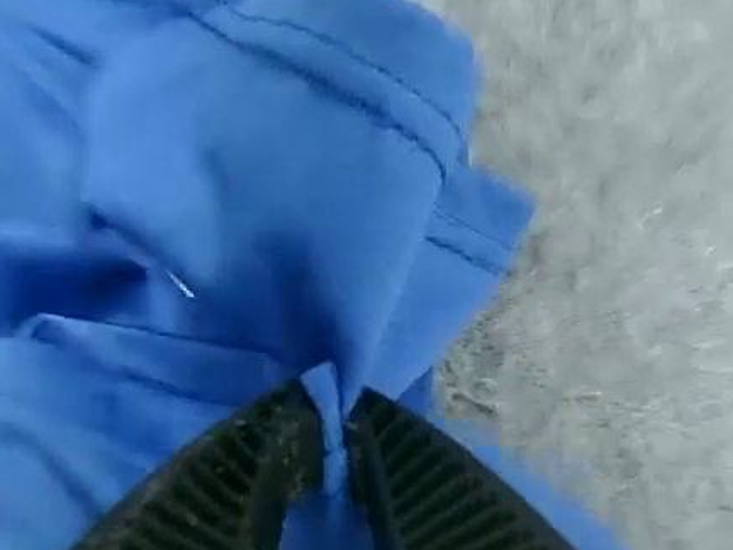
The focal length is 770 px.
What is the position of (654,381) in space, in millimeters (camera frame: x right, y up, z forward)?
(75, -28, 200)

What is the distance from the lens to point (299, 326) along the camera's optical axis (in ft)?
0.462

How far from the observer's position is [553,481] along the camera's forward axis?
7.84 inches

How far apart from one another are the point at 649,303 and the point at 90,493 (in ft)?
0.461

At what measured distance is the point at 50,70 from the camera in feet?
0.530

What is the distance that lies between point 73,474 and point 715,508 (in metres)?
0.161

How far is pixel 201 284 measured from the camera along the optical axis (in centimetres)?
14.4

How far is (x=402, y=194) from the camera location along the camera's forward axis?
0.445 ft

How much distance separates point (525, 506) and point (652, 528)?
120 millimetres

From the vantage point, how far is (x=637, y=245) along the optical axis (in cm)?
19.8

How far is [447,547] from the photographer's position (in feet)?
0.312

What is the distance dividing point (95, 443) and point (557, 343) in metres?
0.114

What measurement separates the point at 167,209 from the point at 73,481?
5.2 cm

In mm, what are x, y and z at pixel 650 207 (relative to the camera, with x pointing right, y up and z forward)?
(73, 17, 198)

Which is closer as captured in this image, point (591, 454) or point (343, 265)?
point (343, 265)

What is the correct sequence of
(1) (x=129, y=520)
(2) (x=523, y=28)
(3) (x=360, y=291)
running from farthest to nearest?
(2) (x=523, y=28) > (3) (x=360, y=291) > (1) (x=129, y=520)

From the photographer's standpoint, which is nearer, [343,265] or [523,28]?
[343,265]

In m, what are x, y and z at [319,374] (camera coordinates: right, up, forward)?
(-0.008, -0.017, 0.133)

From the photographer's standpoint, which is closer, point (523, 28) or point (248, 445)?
point (248, 445)

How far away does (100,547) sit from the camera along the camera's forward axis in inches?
3.58

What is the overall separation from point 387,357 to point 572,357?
0.229 ft

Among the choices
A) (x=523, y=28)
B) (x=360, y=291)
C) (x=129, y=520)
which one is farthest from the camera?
(x=523, y=28)

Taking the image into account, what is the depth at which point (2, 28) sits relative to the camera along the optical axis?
162mm
